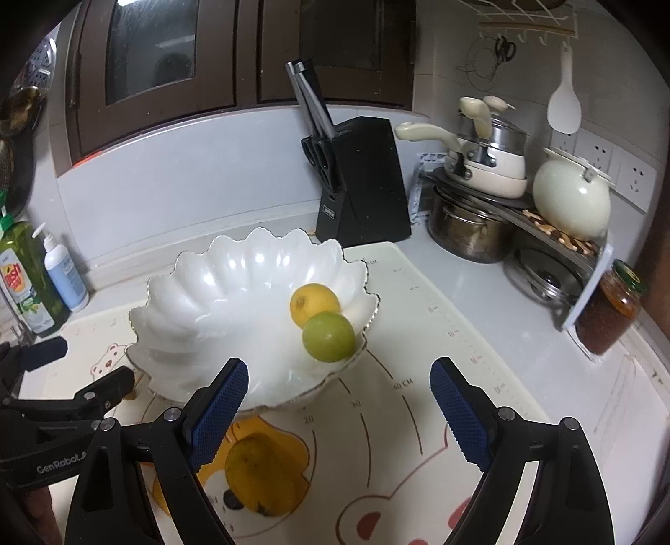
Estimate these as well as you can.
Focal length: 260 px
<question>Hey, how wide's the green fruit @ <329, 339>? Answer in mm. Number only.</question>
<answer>49</answer>
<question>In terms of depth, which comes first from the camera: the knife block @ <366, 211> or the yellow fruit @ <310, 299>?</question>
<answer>yellow fruit</answer>
